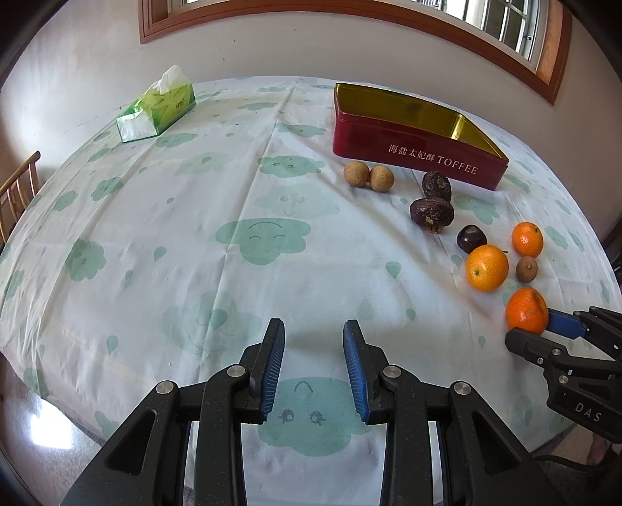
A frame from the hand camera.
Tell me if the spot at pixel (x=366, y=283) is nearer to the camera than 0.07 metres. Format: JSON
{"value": false}
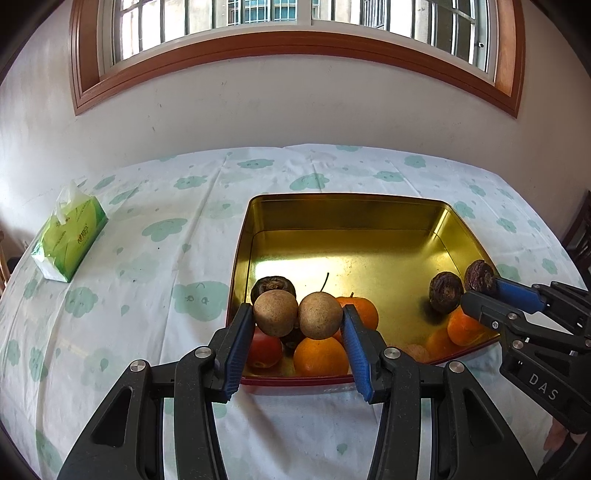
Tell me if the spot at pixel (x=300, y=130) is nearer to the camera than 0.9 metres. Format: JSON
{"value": true}
